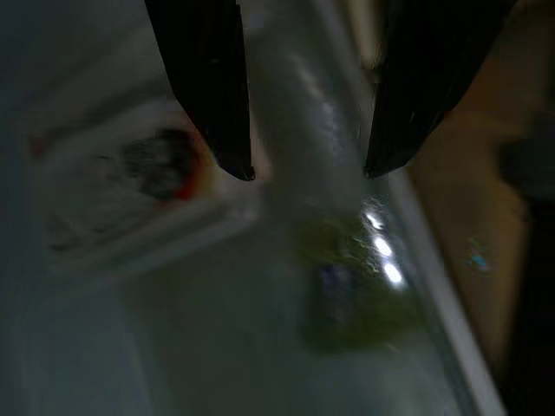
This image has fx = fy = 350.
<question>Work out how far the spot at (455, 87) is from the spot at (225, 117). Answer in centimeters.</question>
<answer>4.7</answer>
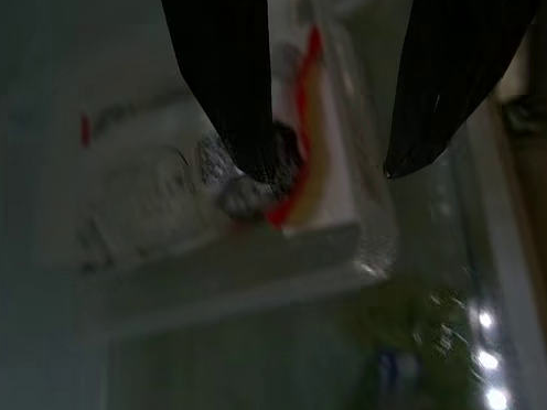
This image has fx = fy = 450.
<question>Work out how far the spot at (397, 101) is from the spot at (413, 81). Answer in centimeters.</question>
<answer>0.9</answer>
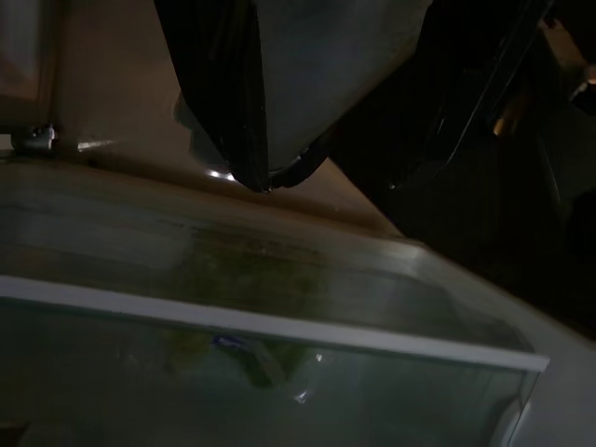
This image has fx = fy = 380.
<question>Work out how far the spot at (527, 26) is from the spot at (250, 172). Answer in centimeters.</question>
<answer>5.7</answer>
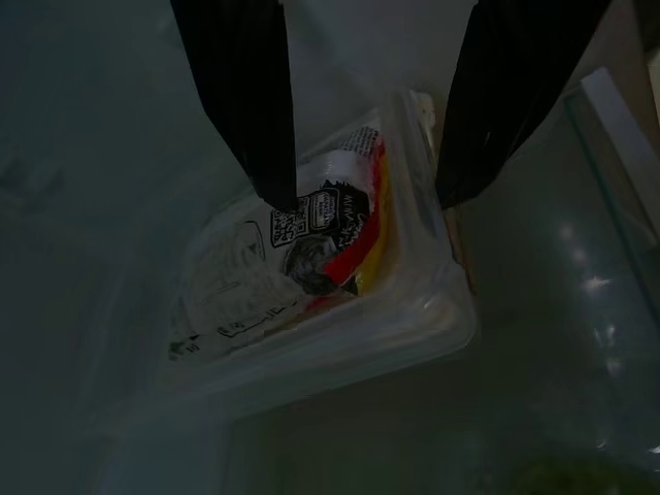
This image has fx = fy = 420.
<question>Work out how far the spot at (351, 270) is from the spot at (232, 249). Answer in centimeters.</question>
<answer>4.6</answer>
